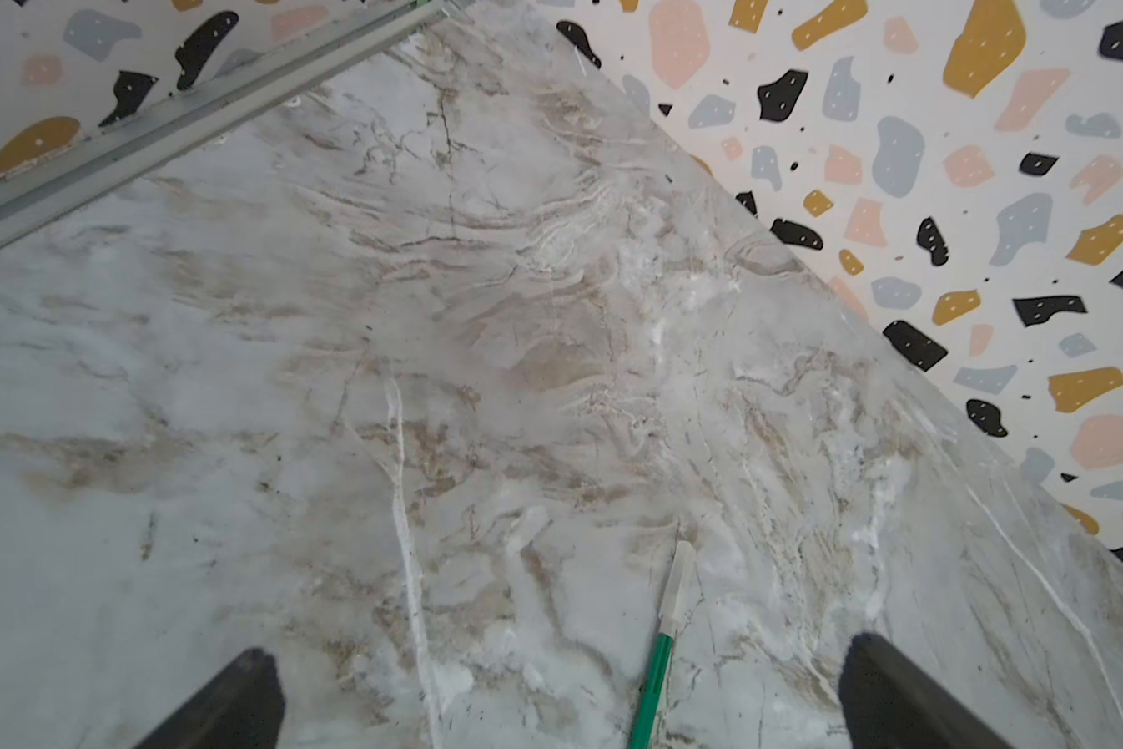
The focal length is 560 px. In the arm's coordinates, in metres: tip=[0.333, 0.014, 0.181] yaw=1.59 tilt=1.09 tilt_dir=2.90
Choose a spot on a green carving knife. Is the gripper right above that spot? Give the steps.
Green carving knife: pixel (686, 548)
Where the gripper would land: (358, 705)
Gap right in the image ≈ 0.162 m
Gap up in the image ≈ 0.072 m
Image right, in the arm's axes = (cos(yaw), sin(yaw)) = (cos(1.59), sin(1.59)) = (-0.019, 1.000)
Image up, in the arm's axes = (-sin(yaw), cos(yaw)) = (-1.000, -0.019)
Move = gap right * image right + gap up * image up = 0.162 * (-0.019, 1.000) + 0.072 * (-1.000, -0.019) = (-0.075, 0.161) m
Target = tip + move = (0.333, 0.014) + (-0.075, 0.161) = (0.258, 0.175) m
Length of the move = sqrt((-0.075)^2 + 0.161^2) = 0.178 m
Lined up (within 0.02 m)? 0.178 >= 0.02, so no
